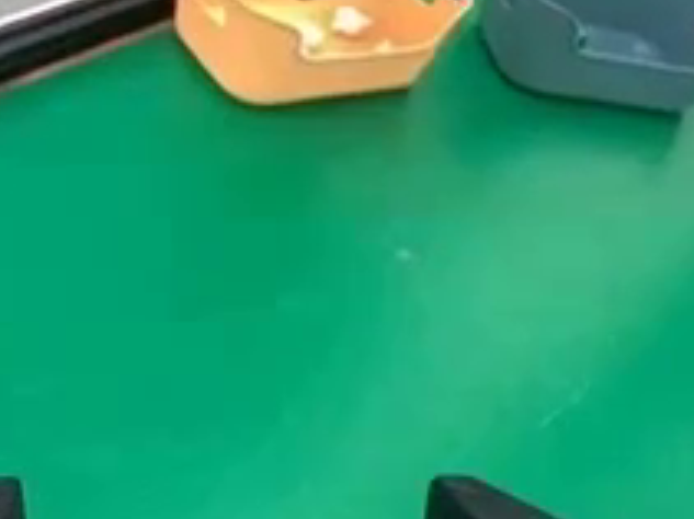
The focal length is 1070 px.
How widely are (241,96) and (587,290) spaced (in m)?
0.21

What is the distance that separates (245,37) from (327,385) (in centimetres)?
20.3

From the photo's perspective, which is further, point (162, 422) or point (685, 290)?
point (685, 290)

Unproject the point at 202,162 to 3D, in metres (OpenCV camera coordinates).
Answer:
(-0.074, -0.049, 0.541)

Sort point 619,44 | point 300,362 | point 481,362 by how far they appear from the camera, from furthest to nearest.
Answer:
1. point 619,44
2. point 481,362
3. point 300,362

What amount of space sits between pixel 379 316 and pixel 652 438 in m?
0.13

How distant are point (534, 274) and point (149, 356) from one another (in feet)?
0.74

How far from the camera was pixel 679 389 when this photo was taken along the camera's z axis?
549 mm

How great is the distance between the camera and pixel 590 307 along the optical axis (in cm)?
57.0

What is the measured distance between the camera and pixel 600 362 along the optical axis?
54.1 cm

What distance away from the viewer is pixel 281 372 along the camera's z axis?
45.6cm

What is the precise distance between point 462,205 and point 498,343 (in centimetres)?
10.0

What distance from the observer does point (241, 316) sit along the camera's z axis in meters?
0.47

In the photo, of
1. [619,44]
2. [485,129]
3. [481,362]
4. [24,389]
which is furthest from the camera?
[619,44]

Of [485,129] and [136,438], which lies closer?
[136,438]

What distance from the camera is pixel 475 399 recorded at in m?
0.49

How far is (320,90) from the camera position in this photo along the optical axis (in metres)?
0.60

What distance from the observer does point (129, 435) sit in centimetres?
40.2

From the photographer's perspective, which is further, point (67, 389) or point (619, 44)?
point (619, 44)

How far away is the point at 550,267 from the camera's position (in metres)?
0.58

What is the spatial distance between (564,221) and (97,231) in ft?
0.88

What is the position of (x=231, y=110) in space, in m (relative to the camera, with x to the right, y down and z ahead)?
(-0.064, -0.081, 0.584)

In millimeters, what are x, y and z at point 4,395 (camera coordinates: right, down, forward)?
(-131, 52, 392)
